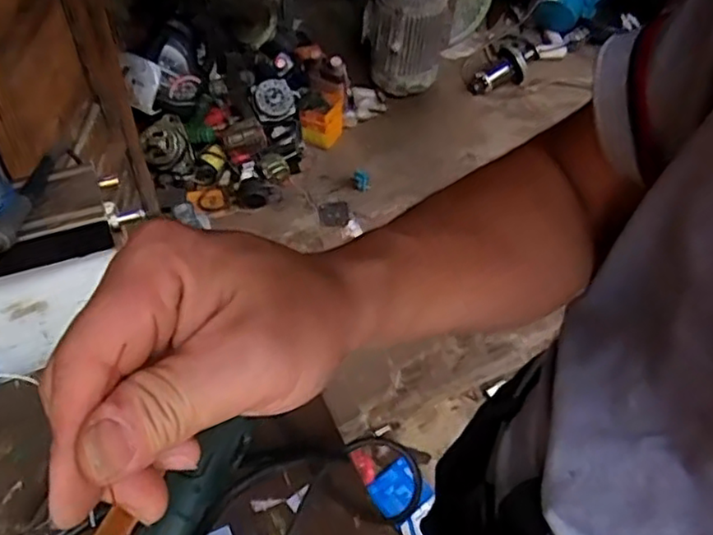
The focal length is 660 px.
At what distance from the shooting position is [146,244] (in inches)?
7.95

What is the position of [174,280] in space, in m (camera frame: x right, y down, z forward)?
(-0.056, 0.004, 0.198)

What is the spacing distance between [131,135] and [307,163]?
490mm

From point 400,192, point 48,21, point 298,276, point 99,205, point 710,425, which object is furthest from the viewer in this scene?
point 400,192

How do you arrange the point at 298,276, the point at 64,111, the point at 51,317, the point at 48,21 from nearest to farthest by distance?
the point at 298,276 < the point at 51,317 < the point at 48,21 < the point at 64,111

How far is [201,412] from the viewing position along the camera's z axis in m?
0.189

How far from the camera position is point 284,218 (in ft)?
5.440

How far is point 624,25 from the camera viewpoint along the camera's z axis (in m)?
1.621

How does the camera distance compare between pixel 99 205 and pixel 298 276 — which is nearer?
pixel 298 276

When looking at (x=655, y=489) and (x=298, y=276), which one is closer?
(x=298, y=276)

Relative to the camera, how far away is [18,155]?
2.909 feet

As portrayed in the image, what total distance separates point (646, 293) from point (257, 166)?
1353mm

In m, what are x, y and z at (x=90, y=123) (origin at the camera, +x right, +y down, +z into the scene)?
(-0.466, -0.253, 1.114)

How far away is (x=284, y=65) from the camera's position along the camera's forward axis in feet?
5.040

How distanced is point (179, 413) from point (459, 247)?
0.168 meters

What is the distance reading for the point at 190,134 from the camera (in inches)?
62.41

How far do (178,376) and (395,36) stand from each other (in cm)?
149.9

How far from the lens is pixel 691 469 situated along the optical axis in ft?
1.011

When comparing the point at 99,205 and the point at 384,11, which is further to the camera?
the point at 384,11

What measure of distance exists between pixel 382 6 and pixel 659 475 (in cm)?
139.6

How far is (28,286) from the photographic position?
1.853ft

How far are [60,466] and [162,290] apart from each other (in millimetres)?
57

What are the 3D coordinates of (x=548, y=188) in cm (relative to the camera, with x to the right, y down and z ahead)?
(10.0, -4.2, 35.6)
